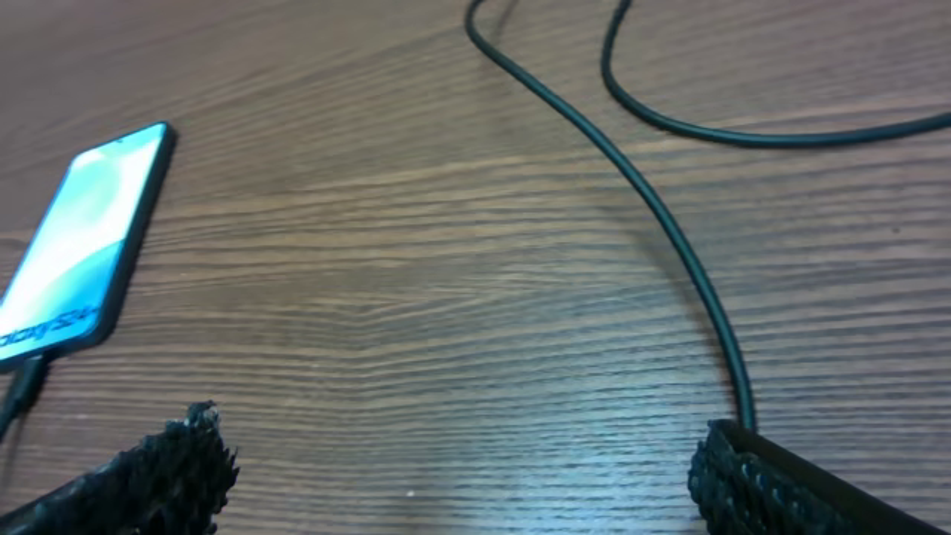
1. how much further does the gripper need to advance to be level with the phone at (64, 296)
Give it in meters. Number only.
0.139
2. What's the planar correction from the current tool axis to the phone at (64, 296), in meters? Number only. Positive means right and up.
-0.206, -0.043
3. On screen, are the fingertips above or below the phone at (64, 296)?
below
